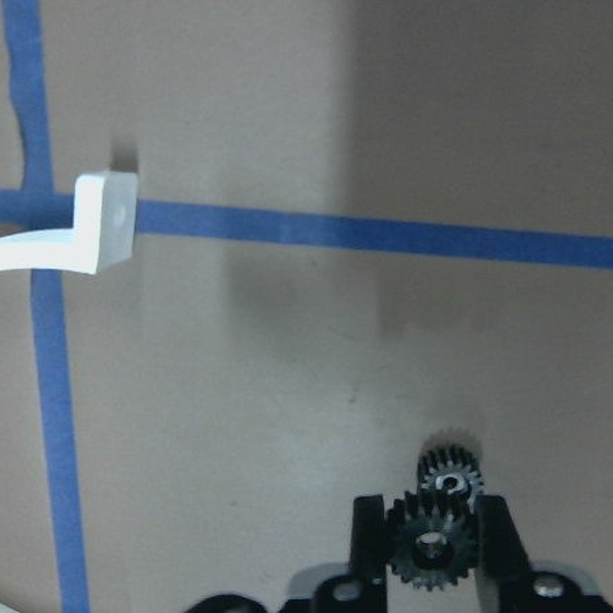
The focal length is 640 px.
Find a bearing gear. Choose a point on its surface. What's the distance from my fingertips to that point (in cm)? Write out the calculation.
Where the fingertips would meet: at (428, 535), depth ≈ 16.0 cm
Bearing gear: at (428, 524), depth ≈ 14.2 cm
Ahead = object depth − fingertip depth = 14.2 − 16.0 = -1.8 cm
Right of the fingertips ≈ -0.1 cm
Down from the fingertips ≈ -0.9 cm
Straight-line distance = √(ahead² + right² + down²) = √((-1.8)² + (-0.1)² + (-0.9)²) = 2.0 cm
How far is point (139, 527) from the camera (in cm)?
22.2
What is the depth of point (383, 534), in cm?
13.7
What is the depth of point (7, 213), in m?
0.186
